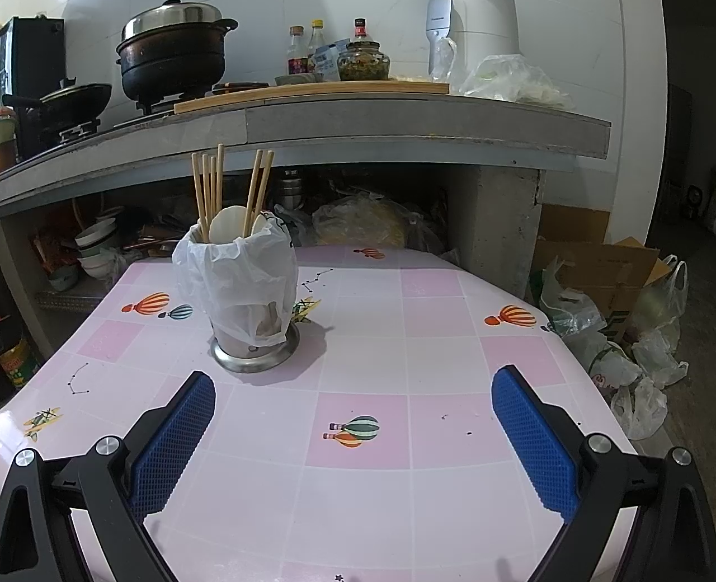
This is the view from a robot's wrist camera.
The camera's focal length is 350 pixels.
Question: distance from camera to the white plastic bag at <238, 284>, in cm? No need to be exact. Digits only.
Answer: 32

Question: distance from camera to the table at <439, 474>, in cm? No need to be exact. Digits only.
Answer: 28

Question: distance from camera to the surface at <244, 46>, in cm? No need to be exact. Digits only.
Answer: 83

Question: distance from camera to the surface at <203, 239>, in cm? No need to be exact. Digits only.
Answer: 37

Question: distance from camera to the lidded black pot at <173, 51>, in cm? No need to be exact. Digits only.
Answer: 53

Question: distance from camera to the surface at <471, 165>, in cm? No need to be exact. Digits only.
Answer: 58

